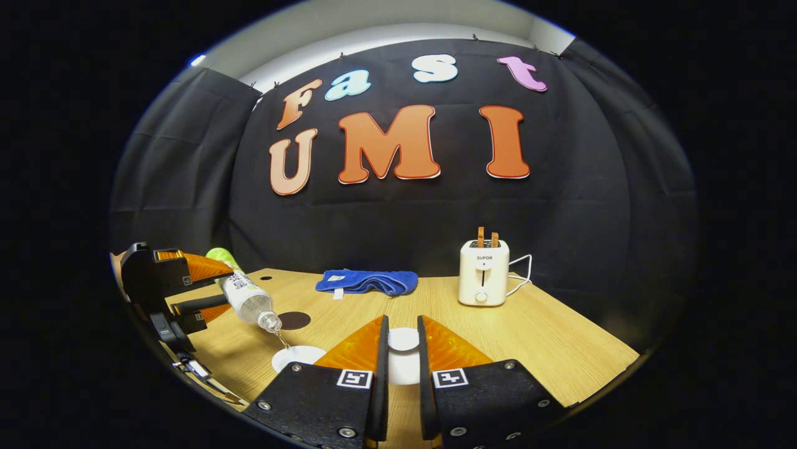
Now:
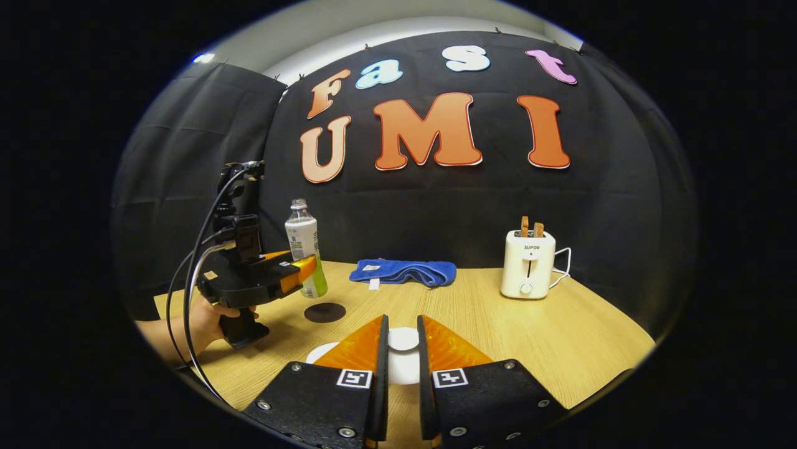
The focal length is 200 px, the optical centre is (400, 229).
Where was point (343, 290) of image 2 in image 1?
[309, 299]
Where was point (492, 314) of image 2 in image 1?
[449, 322]
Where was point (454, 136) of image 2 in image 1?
[414, 149]
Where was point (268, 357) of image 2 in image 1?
[245, 362]
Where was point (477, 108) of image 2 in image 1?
[438, 120]
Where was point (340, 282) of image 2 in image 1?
[306, 292]
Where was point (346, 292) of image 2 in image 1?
[311, 302]
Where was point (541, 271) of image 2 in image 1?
[495, 280]
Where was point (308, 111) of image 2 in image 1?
[278, 122]
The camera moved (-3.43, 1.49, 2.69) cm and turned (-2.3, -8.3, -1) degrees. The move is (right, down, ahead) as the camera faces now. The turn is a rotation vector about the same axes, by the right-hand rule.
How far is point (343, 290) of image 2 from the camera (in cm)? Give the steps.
Match in image 1: (309, 299)
Lens distortion: too large to triangulate
Depth by eye ≈ 53.1 cm
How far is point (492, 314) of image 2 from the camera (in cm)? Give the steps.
Match in image 1: (449, 322)
Lens distortion: too large to triangulate
Depth by eye ≈ 34.1 cm
